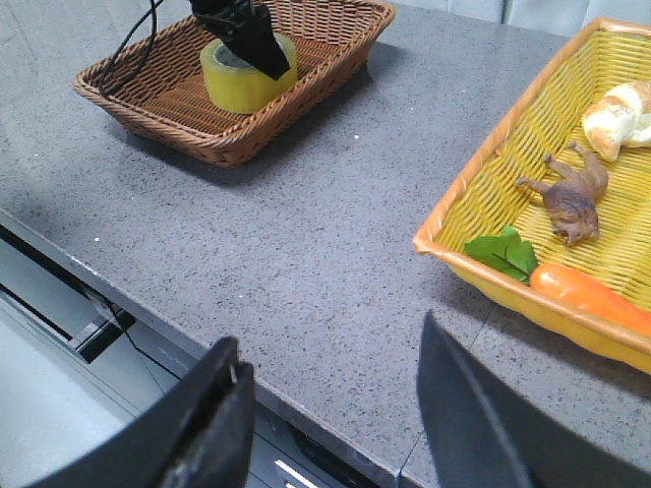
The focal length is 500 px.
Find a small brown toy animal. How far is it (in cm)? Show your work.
Pixel: (568, 198)
Edges: (545, 157), (598, 223)
Apparent size = sqrt((598 - 545)**2 + (223 - 157)**2) = 85 px
True size ~ 7.3 cm
Distance from the camera = focal length * true size / apparent size = 500 * 7.3 / 85 = 42.9 cm
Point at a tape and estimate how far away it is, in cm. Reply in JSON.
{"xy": [238, 88], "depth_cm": 55.9}
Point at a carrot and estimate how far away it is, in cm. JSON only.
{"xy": [564, 284], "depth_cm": 34.6}
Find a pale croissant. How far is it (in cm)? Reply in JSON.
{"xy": [617, 121], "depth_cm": 46.4}
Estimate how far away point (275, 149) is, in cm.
55.4
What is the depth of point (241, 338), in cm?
38.5
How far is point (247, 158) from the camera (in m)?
0.528
